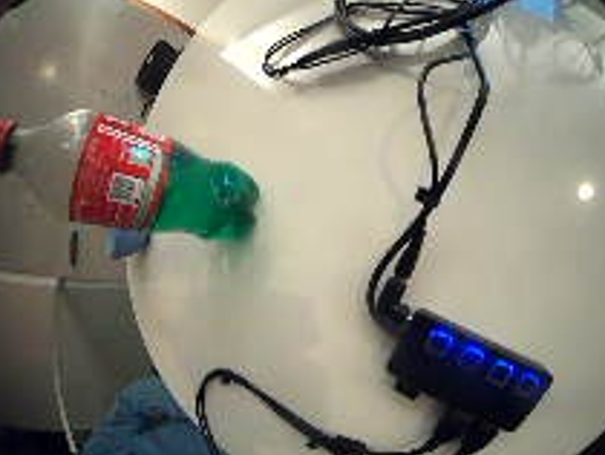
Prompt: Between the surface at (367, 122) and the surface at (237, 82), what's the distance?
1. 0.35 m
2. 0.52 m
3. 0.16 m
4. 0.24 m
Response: 4

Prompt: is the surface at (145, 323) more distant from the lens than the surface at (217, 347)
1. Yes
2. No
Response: 1

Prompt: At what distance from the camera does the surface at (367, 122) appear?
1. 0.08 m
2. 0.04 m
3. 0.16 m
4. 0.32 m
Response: 3

